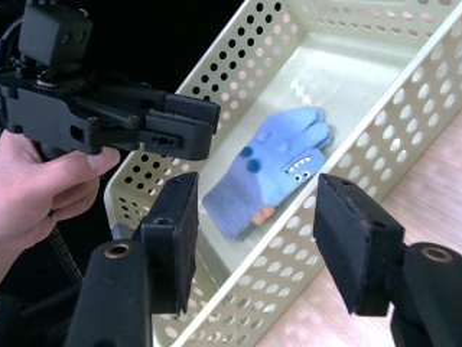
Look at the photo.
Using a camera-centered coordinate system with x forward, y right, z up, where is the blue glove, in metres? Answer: [0.269, 0.045, 0.010]
